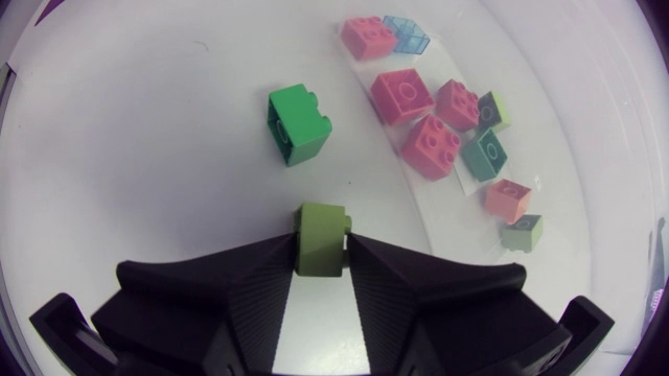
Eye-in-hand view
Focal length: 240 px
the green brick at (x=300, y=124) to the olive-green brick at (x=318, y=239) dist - 5.2 centimeters
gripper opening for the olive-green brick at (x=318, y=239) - 1.9 centimeters
